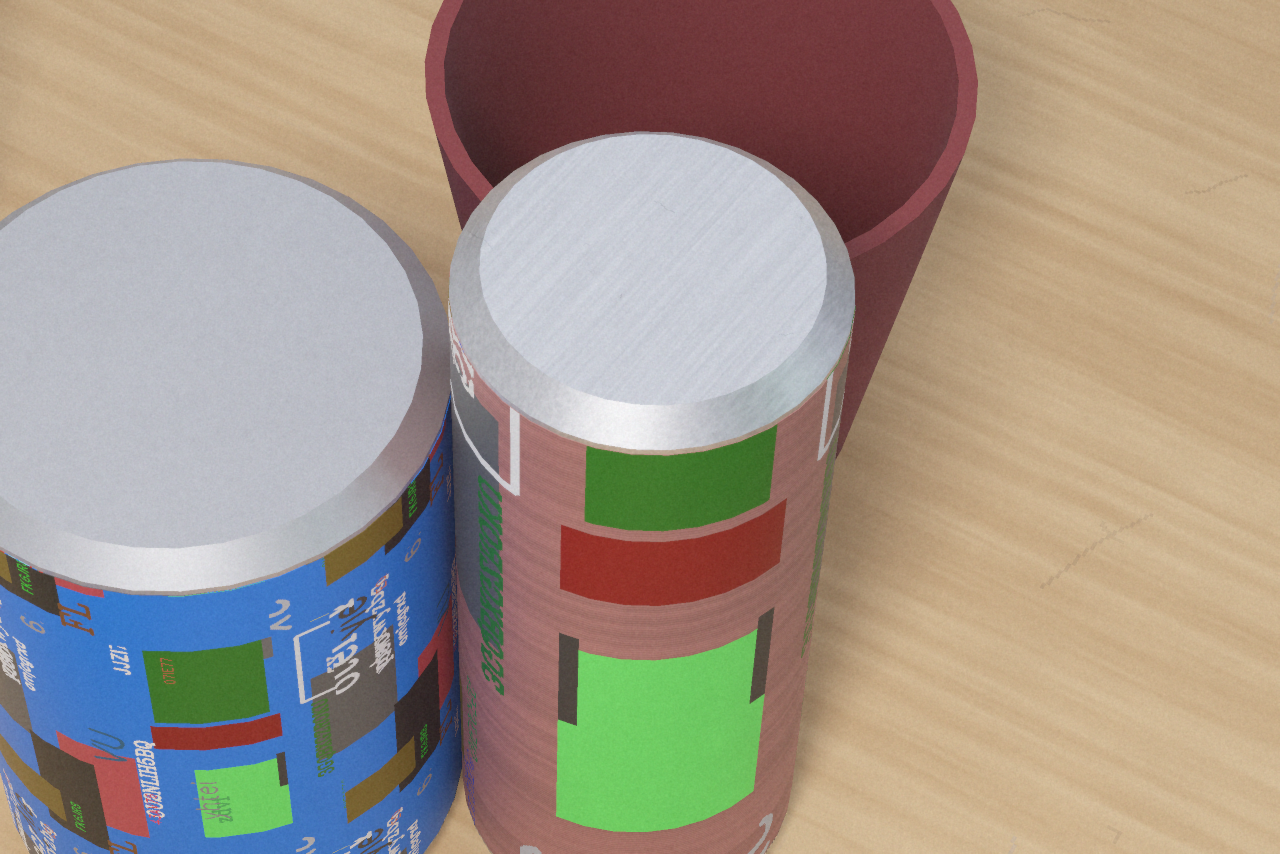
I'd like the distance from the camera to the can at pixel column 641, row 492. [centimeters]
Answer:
Approx. 41.7 cm
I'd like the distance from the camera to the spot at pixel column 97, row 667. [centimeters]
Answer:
Approx. 44.1 cm
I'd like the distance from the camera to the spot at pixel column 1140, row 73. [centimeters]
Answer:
Approx. 62.5 cm
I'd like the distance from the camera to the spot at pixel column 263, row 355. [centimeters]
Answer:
Approx. 44.2 cm
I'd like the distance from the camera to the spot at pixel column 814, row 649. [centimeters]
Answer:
Approx. 54.7 cm
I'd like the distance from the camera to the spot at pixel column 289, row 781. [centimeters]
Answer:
Approx. 46.9 cm
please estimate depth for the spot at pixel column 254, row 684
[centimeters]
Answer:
Approx. 44.5 cm
